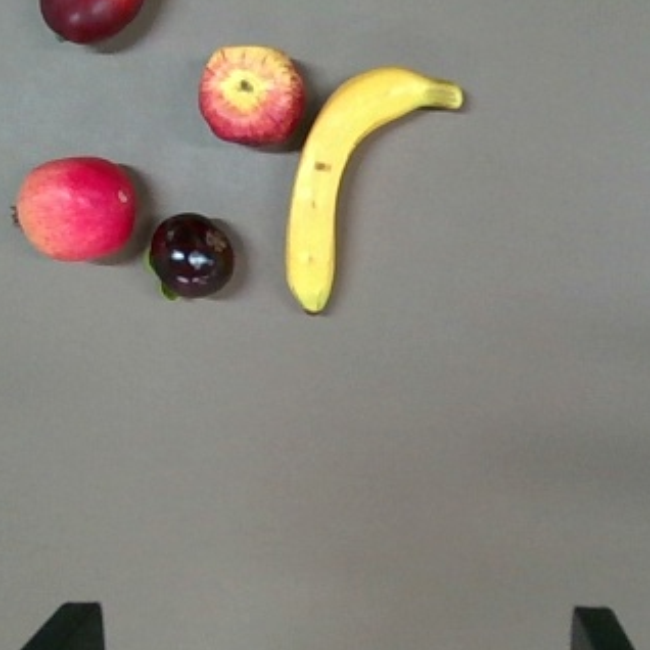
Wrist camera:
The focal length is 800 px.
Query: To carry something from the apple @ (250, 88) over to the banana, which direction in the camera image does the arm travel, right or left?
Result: Right
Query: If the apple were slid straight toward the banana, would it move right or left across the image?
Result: Right
